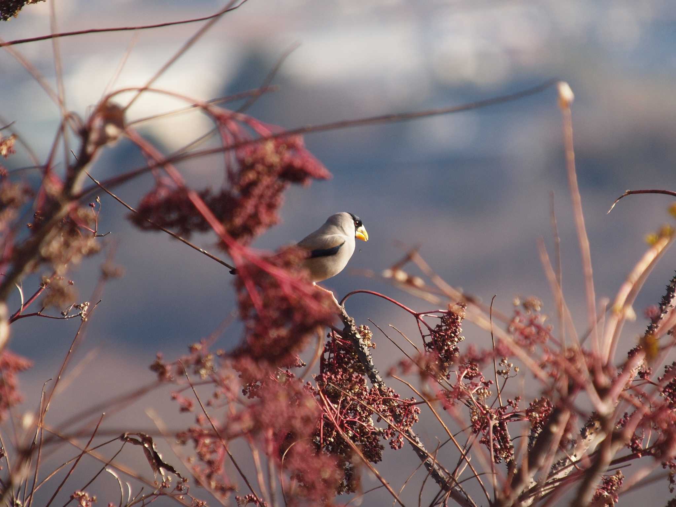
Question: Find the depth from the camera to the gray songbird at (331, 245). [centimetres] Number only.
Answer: 113.7

